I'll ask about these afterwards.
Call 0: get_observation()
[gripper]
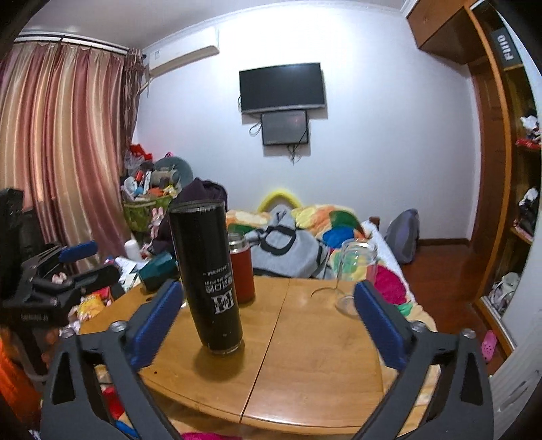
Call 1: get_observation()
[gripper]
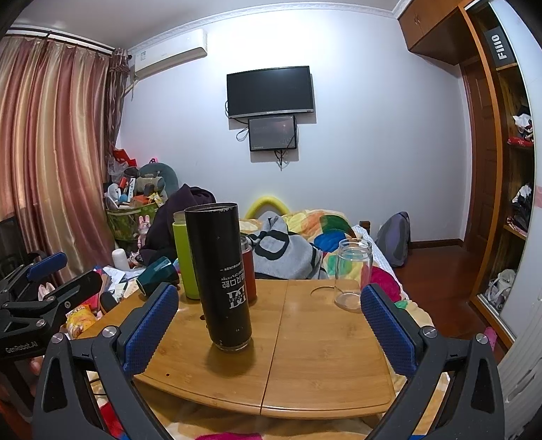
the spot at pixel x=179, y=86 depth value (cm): 172.5
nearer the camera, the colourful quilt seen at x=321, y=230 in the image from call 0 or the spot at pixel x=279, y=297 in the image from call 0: spot at pixel x=279, y=297 in the image from call 0
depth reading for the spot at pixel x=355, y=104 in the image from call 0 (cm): 146.1
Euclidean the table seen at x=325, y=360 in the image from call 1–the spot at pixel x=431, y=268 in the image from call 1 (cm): 184.4
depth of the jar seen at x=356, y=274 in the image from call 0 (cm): 29.6
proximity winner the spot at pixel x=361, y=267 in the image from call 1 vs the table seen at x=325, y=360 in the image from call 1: table seen at x=325, y=360 in the image from call 1
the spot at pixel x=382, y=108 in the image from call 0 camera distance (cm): 140.6
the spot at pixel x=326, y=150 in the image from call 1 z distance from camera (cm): 175.0
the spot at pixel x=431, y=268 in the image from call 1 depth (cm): 150.0
